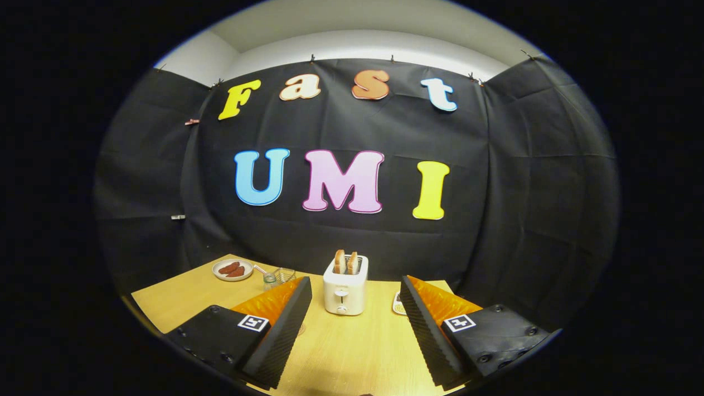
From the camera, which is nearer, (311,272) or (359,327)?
(359,327)

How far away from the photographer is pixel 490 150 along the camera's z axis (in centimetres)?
74.7

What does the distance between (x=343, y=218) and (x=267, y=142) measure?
594mm

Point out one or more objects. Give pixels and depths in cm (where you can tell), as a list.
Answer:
- small white plate (232, 270): 64.0 cm
- small clear bottle (270, 280)
- white toaster (345, 290): 44.1 cm
- wooden worktop (343, 355)

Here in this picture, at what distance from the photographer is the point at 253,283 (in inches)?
23.78

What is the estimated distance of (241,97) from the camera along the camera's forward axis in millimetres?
866

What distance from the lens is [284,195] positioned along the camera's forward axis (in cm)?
83.0

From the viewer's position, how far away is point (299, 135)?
83.1 centimetres

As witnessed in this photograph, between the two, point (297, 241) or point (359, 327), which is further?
point (297, 241)

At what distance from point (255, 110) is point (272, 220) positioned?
29.14 inches

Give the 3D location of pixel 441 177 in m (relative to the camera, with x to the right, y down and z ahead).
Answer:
(0.418, -0.116, 0.778)

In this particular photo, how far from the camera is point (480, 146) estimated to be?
757 mm

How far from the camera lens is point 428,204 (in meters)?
0.783

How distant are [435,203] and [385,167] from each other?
29.8 centimetres

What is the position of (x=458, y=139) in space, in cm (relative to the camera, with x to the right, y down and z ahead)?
(53.3, -34.6, 76.9)

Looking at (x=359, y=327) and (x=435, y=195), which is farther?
(x=435, y=195)

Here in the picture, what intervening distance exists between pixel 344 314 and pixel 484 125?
3.956 ft

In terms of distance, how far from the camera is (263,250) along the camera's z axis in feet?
2.789
